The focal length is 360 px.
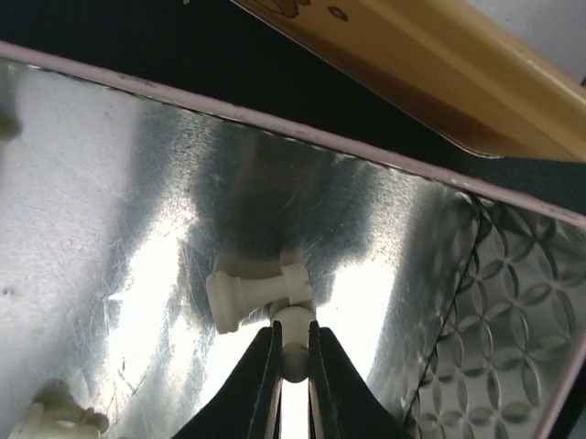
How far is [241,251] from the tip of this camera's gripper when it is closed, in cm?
3.2

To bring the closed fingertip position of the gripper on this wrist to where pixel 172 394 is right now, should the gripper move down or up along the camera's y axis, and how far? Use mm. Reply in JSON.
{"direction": "down", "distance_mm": 24}

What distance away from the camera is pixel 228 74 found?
0.330ft

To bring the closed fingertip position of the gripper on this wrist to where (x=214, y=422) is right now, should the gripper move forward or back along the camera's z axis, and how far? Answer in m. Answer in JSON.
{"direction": "back", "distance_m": 0.044}

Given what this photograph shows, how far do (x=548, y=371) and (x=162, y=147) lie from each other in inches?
4.31

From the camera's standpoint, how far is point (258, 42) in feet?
0.326

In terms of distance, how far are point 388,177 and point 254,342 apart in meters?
0.062

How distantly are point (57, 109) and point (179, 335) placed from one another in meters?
0.075

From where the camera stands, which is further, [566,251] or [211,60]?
[211,60]

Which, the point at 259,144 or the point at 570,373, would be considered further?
the point at 259,144

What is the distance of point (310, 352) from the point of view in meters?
0.079

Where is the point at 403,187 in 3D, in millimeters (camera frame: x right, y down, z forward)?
(33, -10, 109)

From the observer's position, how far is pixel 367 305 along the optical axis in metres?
0.116

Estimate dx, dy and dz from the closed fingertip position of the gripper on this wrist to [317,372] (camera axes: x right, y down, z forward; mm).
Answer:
(4, -4, -28)

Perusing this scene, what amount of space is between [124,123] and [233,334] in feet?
0.234

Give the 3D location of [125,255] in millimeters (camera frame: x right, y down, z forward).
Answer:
(-51, 10, 108)

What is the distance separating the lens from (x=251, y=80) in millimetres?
101

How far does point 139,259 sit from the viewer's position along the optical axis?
10.8 cm

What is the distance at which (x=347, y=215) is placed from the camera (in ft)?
0.359

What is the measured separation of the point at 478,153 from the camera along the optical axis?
108mm

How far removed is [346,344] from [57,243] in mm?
95

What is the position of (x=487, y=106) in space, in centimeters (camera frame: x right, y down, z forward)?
(3.8, -2.3, 7.0)

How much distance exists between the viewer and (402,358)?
12.0 centimetres

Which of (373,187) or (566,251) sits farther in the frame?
(373,187)

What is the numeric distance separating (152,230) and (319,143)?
0.068m
